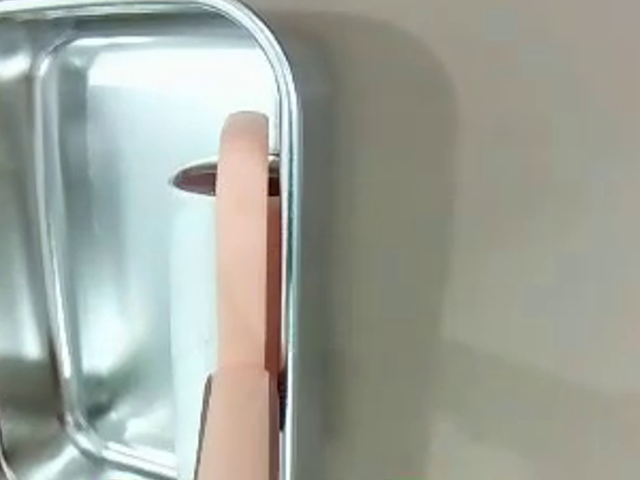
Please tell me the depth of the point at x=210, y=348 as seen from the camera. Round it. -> The camera is 8 in from the point at x=210, y=348.
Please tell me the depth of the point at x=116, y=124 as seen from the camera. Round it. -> The camera is 10 in from the point at x=116, y=124.
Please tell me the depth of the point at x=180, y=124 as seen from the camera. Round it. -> The camera is 10 in from the point at x=180, y=124.
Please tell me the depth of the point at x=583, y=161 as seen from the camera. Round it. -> The camera is 8 in from the point at x=583, y=161.
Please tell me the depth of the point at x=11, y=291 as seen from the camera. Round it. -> The camera is 10 in from the point at x=11, y=291.
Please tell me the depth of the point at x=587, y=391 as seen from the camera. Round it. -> The camera is 9 in from the point at x=587, y=391.
